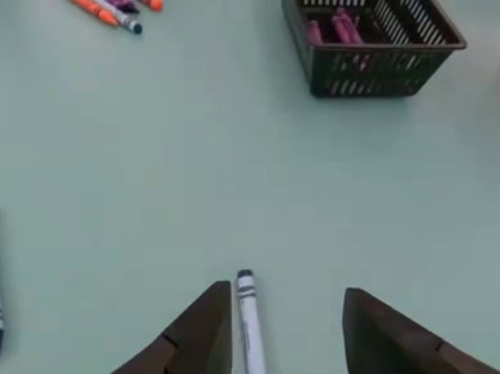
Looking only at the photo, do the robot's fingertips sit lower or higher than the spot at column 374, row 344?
The robot's fingertips are higher in the photo.
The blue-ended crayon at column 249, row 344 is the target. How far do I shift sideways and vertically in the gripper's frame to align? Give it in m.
Go 0.012 metres to the left and 0.059 metres down.
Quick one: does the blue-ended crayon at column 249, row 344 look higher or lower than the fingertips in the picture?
In the picture, the blue-ended crayon at column 249, row 344 appears lower than the fingertips.
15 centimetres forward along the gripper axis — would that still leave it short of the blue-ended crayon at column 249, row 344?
no
